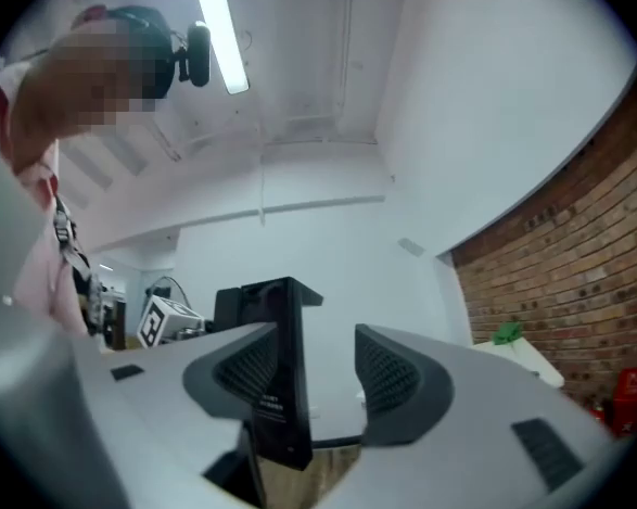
What's the depth to the spot at pixel x=335, y=291? Answer in a sentence.
=> I'd estimate 4.3 feet.
Which is farther out, the spot at pixel x=365, y=109 or the spot at pixel x=335, y=140? Tell me briefly.
=> The spot at pixel x=335, y=140, I'd say.
I'd like to know the distance between the spot at pixel x=281, y=269 and the spot at pixel x=247, y=131. Answer in a sentence.
=> I'd say 6.1 feet.
Would you say the spot at pixel x=281, y=269 is behind the spot at pixel x=247, y=131, depth-wise, from the camera's view?
=> No
what depth is the spot at pixel x=412, y=208 at
Answer in a sentence.
=> The spot at pixel x=412, y=208 sits about 4.5 feet away.
How far does the spot at pixel x=204, y=314 lie from the point of view of this shot? Tell me briefly.
=> Roughly 4.1 feet.
